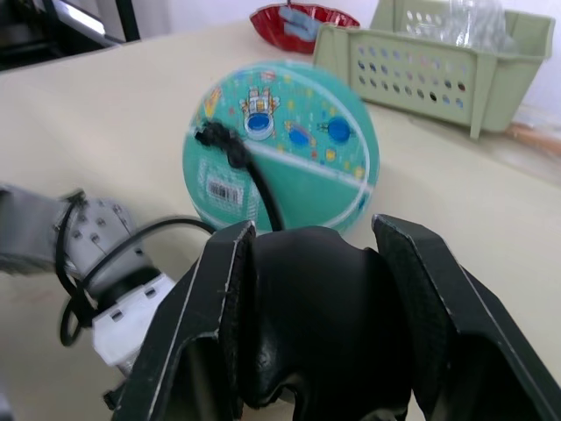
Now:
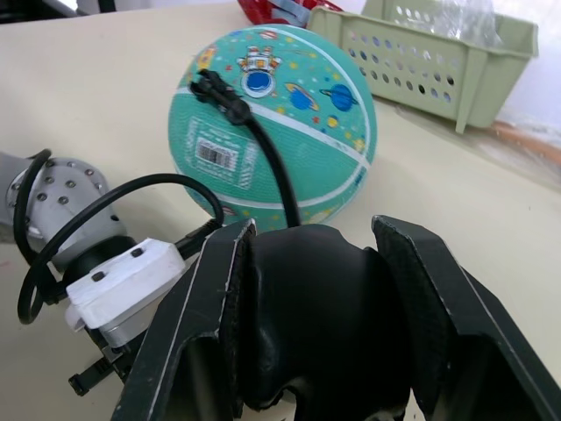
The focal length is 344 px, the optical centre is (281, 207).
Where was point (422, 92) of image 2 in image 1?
[434, 99]
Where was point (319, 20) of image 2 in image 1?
[327, 37]
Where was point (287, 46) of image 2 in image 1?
[284, 86]
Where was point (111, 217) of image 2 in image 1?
[136, 251]
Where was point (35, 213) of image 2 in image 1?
[71, 249]
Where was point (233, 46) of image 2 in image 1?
[236, 87]
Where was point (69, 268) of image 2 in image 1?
[102, 297]
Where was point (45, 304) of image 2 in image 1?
[82, 329]
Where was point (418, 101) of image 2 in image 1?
[430, 108]
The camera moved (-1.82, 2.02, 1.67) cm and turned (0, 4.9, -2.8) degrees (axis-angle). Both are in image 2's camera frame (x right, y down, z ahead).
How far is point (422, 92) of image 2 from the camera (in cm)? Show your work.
Same point in image 1: (434, 99)
Lens distortion: small
Without the rotation = (434, 99) rotated by (0, -4.9, 2.8) degrees = (405, 109)
Parallax in x = 405 - 422 = -17 px
Pixels from centre = 405 - 281 = 124 px
Depth = (focal length * move right - pixels from centre * move ahead) / parallax = (344 * (-1.82) - 124 * 1.67) / (-17) = (-626.08 - 207.08) / (-17) = -833.16 / (-17) = 49.0 cm
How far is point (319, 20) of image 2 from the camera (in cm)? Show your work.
Same point in image 1: (327, 37)
Lens distortion: small
Without the rotation = (327, 37) rotated by (0, -4.9, 2.8) degrees = (305, 40)
Parallax in y = 40 - 20 = 20 px
Pixels from centre = 40 - 207 = -167 px
Depth = (focal length * move down - pixels from centre * move ahead) / parallax = (344 * 2.02 - (-167) * 1.67) / 20 = (694.88 - (-278.89)) / 20 = 973.77 / 20 = 48.7 cm
